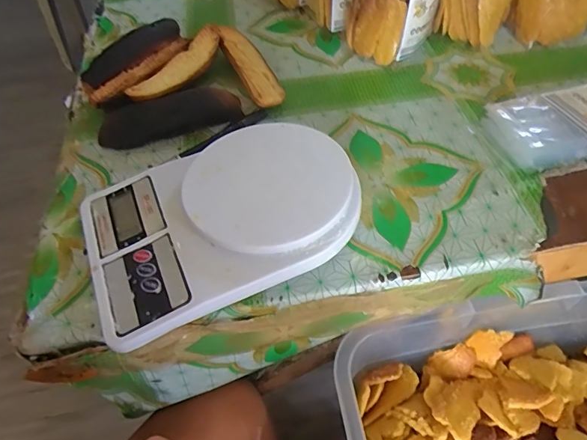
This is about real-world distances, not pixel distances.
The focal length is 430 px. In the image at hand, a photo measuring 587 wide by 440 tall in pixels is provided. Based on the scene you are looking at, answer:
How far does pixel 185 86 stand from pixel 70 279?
9.16 inches

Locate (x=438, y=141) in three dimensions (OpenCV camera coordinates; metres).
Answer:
(0.145, -0.079, 0.427)

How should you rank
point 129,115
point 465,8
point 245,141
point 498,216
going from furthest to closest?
point 465,8, point 129,115, point 245,141, point 498,216

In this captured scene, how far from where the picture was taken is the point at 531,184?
373mm

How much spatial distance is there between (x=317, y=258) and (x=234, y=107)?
22.6 cm

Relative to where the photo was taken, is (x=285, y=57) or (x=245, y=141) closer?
(x=245, y=141)

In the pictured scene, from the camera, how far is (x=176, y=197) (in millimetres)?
367

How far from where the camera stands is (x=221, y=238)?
1.088ft

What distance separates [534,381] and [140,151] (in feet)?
1.61

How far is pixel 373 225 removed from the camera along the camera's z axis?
0.36 m

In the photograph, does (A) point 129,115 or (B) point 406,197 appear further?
(A) point 129,115

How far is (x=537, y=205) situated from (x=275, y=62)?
345 mm

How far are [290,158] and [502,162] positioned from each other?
7.73 inches

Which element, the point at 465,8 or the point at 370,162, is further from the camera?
the point at 465,8

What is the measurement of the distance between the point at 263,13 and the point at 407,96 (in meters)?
0.27

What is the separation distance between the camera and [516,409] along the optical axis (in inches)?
17.37

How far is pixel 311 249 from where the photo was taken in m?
0.33

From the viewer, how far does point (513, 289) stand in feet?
1.22

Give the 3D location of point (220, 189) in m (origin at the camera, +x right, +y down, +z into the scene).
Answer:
(-0.059, -0.025, 0.360)

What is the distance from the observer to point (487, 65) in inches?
19.98

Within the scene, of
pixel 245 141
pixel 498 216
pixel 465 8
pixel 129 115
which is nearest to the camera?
pixel 498 216

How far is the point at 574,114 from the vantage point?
0.40 metres

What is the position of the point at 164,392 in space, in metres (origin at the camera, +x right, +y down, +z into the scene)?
(-0.117, 0.157, 0.399)
